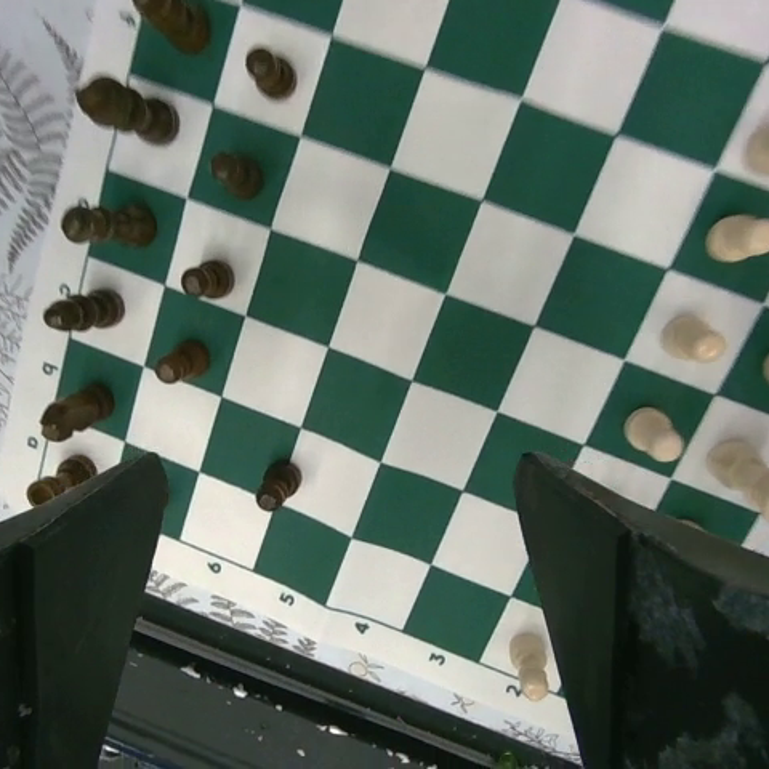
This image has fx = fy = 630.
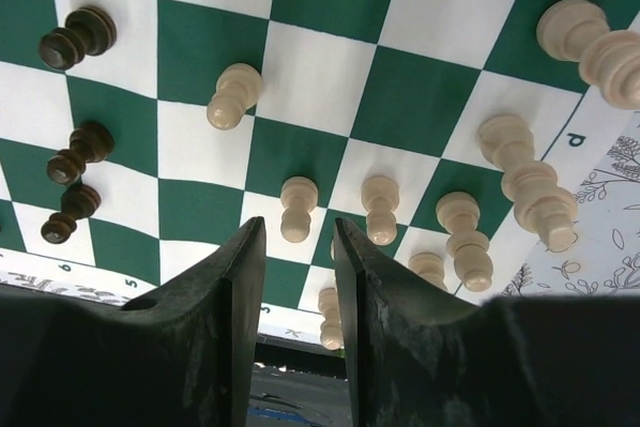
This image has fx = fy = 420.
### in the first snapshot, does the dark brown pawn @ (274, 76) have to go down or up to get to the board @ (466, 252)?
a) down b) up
a

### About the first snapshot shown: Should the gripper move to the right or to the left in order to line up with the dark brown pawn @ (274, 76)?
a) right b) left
b

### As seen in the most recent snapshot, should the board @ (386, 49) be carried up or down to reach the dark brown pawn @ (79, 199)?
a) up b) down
b

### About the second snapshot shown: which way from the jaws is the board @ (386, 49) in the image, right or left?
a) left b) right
b

